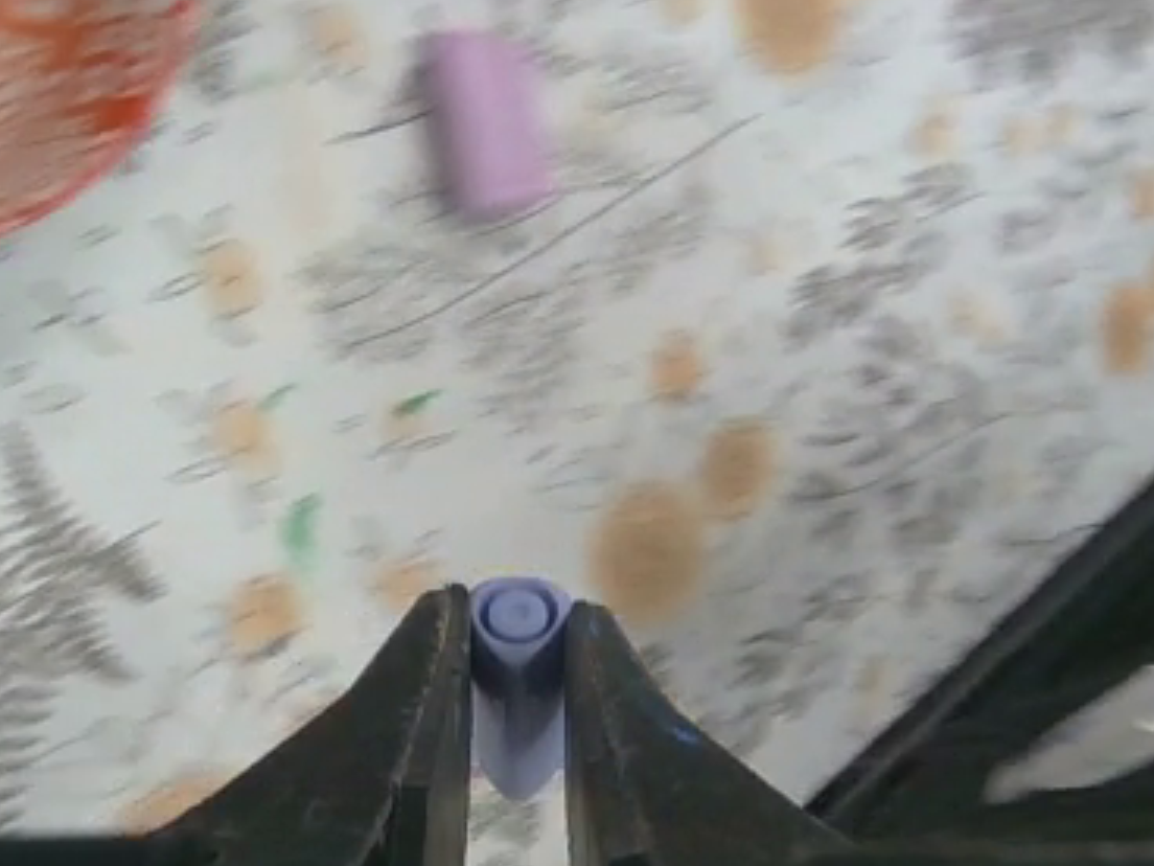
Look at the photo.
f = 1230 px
Query: Length of the lilac pen cap at (493, 142)?
Result: The true length of the lilac pen cap at (493, 142), not its pixel size, is 4.2 centimeters.
Query: Distance of the lilac pen cap at (493, 142) from the lens?
Result: Relative to the camera, the lilac pen cap at (493, 142) sits at a depth of 28.9 centimeters.
Query: Is the breadth of the lilac pen cap at (493, 142) smaller than 1 centimeter?
Result: No
